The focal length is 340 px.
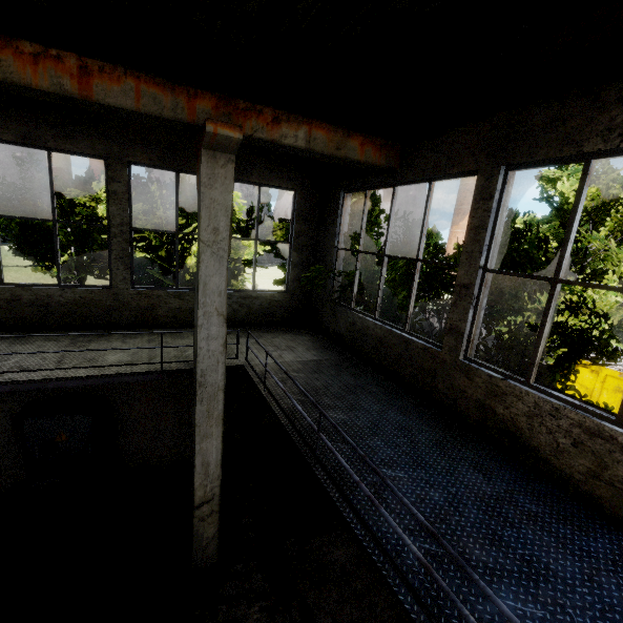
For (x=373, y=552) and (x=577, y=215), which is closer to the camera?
(x=373, y=552)

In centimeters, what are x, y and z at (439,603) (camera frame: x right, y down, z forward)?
(91, 208, 234)

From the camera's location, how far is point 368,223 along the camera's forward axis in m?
20.0

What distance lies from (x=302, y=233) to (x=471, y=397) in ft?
19.0

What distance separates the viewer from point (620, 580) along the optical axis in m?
2.67

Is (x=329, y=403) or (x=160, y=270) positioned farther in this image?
(x=160, y=270)

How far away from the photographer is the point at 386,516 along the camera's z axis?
8.37ft

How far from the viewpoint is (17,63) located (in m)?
3.76

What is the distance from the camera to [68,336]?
6759 mm

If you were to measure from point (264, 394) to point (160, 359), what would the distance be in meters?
2.25

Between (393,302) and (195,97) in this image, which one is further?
(393,302)

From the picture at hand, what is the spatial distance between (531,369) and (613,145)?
244cm

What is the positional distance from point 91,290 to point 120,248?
1.07 m

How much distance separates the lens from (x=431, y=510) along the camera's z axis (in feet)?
10.5

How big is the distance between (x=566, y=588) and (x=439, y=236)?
80.7 feet

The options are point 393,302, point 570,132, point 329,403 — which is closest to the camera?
point 570,132

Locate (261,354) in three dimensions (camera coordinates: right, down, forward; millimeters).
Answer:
(-1035, 895, 6883)

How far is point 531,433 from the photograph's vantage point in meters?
3.98

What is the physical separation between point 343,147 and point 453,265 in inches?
103

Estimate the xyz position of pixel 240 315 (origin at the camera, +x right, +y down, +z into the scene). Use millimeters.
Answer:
(-1833, 120, 8625)

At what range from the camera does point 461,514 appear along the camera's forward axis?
3188mm

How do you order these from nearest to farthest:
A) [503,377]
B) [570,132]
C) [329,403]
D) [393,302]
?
[570,132] < [503,377] < [329,403] < [393,302]

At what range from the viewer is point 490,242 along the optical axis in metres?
4.57
